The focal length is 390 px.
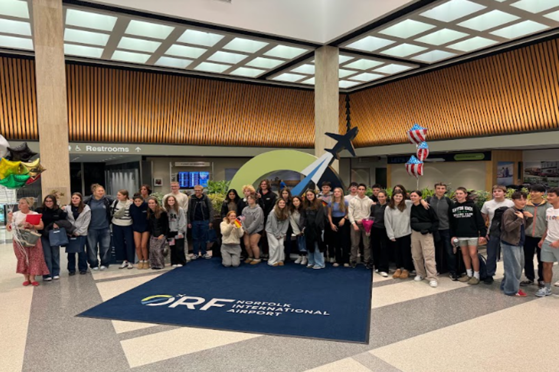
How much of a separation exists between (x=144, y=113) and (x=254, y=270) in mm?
9970

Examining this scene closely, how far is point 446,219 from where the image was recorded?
20.3 ft

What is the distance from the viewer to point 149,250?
23.6 ft

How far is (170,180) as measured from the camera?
51.7ft

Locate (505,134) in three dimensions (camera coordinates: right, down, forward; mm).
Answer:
(7479, -1706, 13000)

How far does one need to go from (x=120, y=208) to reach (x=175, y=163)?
8.71m

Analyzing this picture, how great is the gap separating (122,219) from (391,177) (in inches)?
545

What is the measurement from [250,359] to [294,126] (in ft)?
48.8

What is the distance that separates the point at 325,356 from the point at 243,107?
45.6ft

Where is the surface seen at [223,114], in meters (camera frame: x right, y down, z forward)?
(-2.29, -2.97, 16.17)

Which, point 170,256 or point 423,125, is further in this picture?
point 423,125

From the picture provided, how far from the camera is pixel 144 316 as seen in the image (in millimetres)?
4754

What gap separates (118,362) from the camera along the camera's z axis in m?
3.61

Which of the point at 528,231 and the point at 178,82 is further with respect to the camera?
the point at 178,82

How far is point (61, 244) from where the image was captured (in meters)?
6.36

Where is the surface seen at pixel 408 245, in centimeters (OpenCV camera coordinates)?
(214, 99, 648)

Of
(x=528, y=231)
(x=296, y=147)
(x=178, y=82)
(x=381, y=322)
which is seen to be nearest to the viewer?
(x=381, y=322)

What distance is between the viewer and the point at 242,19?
1036cm

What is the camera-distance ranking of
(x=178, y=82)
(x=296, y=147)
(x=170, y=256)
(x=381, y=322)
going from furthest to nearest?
(x=296, y=147) > (x=178, y=82) > (x=170, y=256) > (x=381, y=322)

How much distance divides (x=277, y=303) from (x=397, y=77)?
13.0 metres

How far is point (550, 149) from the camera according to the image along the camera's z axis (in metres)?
14.0

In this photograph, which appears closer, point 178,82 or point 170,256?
point 170,256

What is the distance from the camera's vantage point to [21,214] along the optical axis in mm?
6148
